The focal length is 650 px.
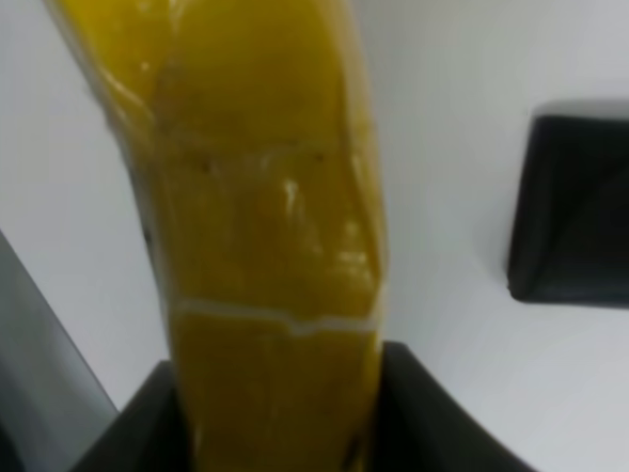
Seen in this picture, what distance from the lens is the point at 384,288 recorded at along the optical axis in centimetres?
27.6

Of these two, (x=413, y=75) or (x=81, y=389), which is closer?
(x=413, y=75)

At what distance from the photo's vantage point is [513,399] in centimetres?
28.2

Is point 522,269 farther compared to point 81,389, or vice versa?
point 81,389

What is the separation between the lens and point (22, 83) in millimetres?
281

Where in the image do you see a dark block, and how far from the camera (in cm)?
(588, 215), 24.8 cm

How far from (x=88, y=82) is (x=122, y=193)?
47mm

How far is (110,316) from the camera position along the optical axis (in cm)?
29.7

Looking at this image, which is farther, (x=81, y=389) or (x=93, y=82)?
(x=81, y=389)

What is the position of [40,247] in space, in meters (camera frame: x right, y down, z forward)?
(-0.121, 0.005, 0.294)

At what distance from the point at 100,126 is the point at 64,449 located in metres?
0.265

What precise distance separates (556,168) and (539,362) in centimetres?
8.3

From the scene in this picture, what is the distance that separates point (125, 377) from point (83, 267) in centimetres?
5.4

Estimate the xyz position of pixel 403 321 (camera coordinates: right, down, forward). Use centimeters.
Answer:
(3.8, 3.7, 28.1)

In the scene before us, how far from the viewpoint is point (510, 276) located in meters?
0.269

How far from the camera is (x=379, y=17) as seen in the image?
0.849 ft

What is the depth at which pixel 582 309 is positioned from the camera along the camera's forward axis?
271mm

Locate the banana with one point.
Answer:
[268, 192]

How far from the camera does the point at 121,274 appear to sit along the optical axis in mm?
292
